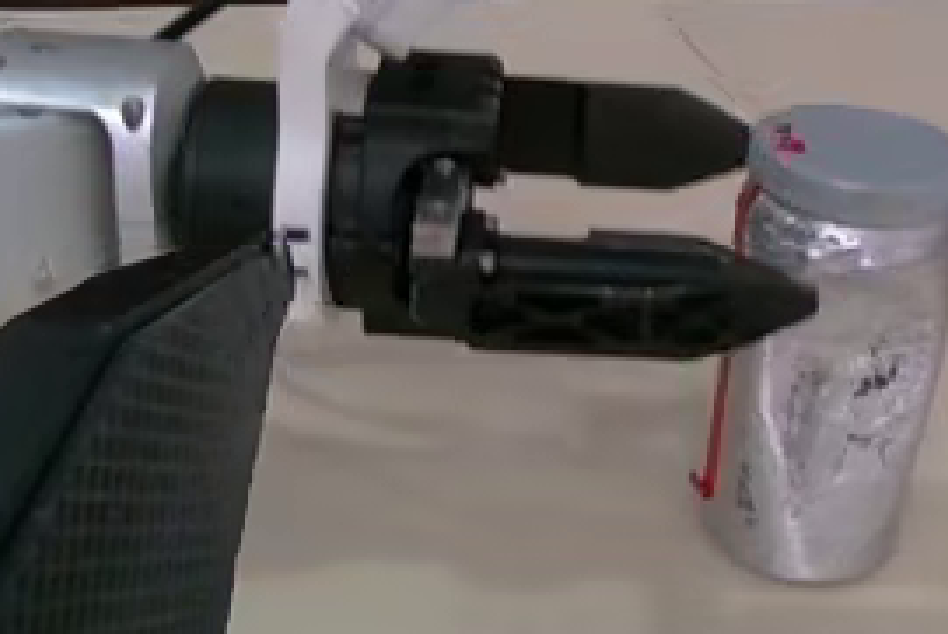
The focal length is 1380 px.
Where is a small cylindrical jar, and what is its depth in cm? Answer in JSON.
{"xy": [855, 190], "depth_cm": 29.3}
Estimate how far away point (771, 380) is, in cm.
31.0
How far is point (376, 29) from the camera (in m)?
0.271
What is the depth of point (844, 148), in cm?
30.6
